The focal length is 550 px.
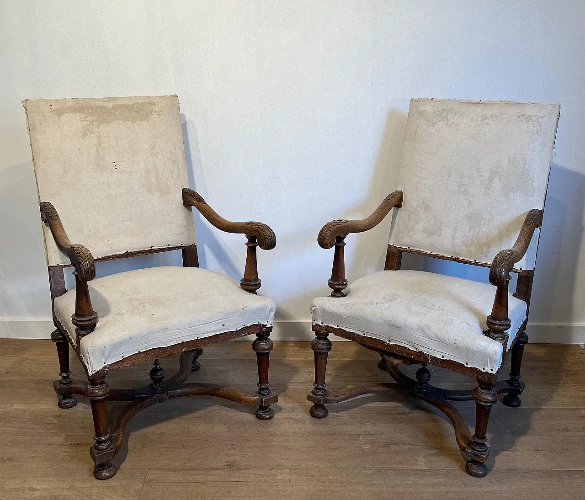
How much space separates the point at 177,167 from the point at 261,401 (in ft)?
3.08

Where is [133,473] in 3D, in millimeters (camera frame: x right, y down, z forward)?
(-497, 699, 1730)

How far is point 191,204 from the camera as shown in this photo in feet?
7.07

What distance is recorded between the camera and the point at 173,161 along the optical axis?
2.14 m

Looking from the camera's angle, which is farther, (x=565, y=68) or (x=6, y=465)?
(x=565, y=68)

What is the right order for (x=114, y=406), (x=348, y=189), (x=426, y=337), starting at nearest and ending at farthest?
(x=426, y=337) → (x=114, y=406) → (x=348, y=189)

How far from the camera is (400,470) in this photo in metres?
1.75

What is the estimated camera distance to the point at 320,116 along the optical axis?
7.80ft

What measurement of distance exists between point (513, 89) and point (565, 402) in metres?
1.28

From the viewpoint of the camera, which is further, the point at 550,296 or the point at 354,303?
the point at 550,296

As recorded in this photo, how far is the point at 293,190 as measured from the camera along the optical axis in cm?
246

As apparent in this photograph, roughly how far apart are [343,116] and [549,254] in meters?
1.13

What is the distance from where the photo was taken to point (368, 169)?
8.00 feet

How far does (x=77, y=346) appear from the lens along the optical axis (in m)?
1.69

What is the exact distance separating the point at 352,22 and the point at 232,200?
0.90 meters

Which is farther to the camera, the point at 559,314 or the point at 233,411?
the point at 559,314

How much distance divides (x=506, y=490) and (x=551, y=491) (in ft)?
0.44

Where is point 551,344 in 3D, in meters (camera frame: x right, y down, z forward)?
(1.24, 0.45, 2.64)

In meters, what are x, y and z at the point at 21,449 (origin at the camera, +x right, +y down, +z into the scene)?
(-0.91, 0.66, 1.85)

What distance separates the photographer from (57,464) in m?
1.77

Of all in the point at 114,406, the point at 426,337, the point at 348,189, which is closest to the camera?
the point at 426,337

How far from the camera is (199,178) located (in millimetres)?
2453

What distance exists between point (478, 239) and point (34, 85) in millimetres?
1906
